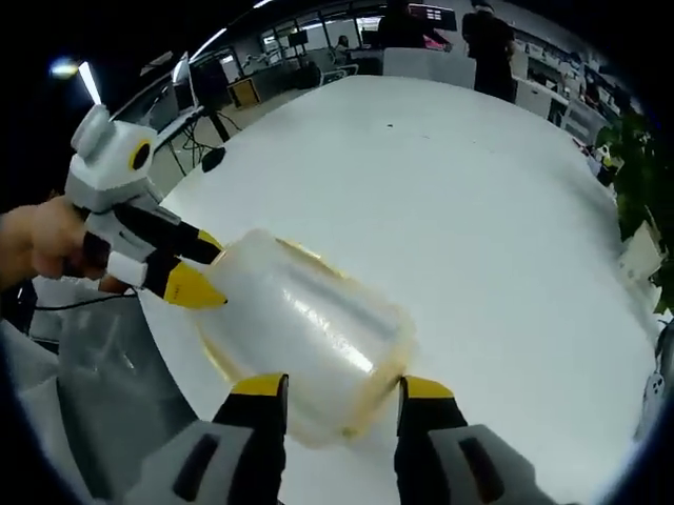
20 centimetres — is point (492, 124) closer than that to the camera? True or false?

False

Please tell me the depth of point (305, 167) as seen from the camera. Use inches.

14.1

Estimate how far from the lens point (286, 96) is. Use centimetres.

339.8

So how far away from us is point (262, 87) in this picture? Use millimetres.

3391

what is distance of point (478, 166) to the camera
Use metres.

0.287

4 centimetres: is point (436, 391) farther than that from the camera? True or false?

True

